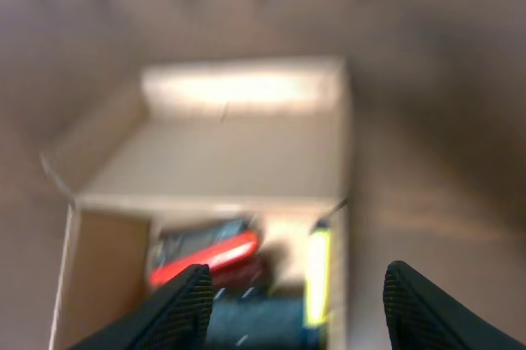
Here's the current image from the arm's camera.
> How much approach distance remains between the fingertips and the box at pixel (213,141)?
Estimated 19.7 cm.
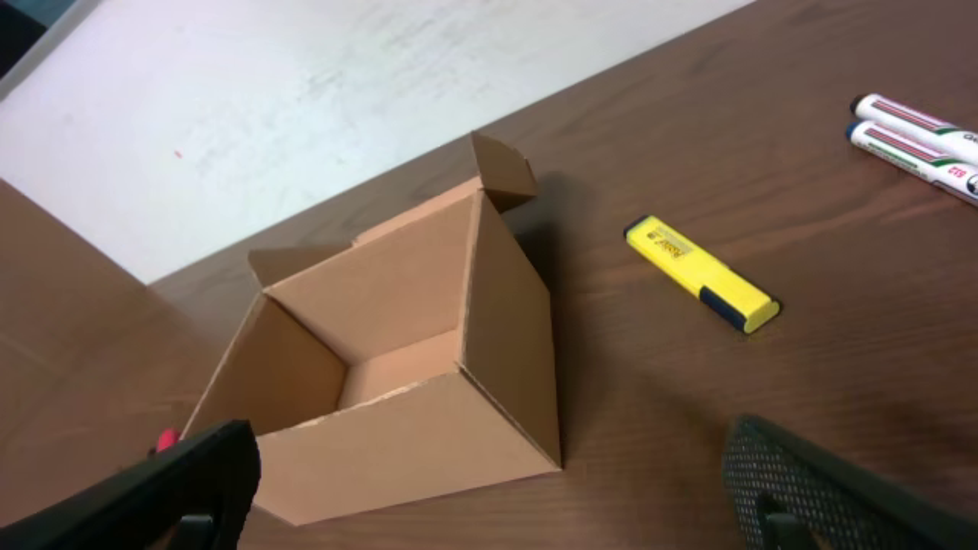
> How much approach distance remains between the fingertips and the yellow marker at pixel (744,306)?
Estimated 14.9 cm.
